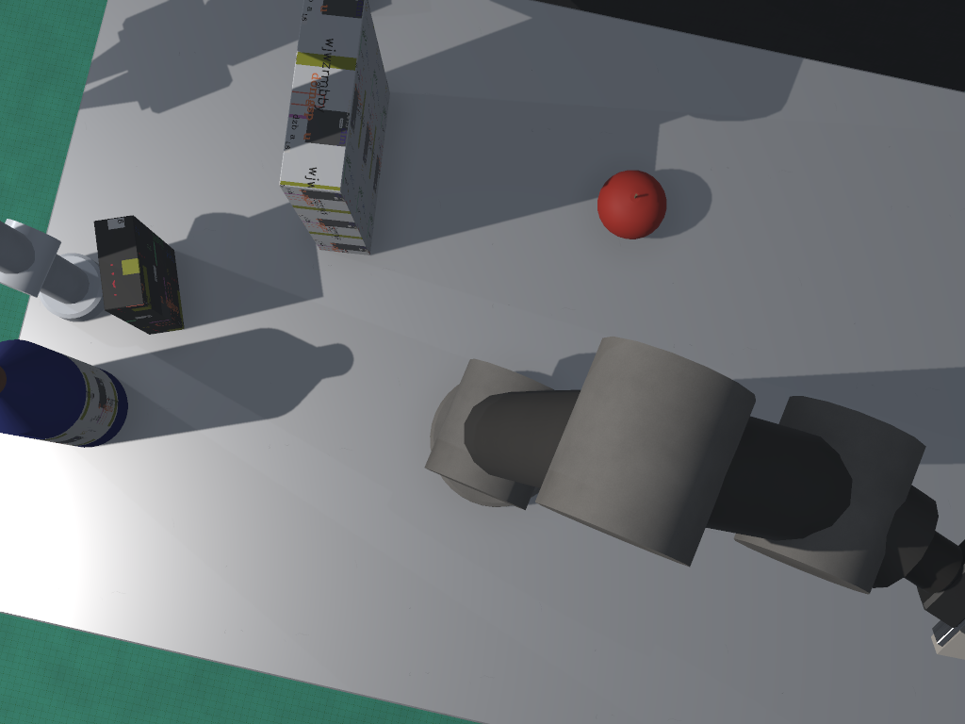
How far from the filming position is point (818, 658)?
1.462 meters

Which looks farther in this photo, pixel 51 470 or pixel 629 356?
pixel 51 470

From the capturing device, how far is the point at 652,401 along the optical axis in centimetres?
85.8

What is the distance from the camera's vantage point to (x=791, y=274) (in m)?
1.510

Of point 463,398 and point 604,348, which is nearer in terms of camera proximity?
point 604,348

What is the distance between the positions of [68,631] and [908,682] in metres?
1.487

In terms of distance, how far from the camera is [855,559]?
0.999m

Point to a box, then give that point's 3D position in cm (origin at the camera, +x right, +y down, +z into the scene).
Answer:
[138,275], at (-33.4, -8.4, 133.5)

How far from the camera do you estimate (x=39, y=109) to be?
247.7 centimetres

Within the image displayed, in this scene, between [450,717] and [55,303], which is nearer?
[55,303]

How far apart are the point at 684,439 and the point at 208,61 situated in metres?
0.897

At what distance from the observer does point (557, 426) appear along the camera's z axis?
984 millimetres

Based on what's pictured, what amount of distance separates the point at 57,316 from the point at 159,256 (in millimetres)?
141

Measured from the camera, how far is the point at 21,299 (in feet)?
7.999

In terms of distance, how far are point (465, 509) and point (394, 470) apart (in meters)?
0.087

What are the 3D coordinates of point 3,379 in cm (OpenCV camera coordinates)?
(-41.7, 1.5, 119.7)

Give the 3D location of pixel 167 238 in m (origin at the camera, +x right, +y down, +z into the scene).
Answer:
(-0.348, -0.136, 1.519)

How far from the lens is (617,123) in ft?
5.021
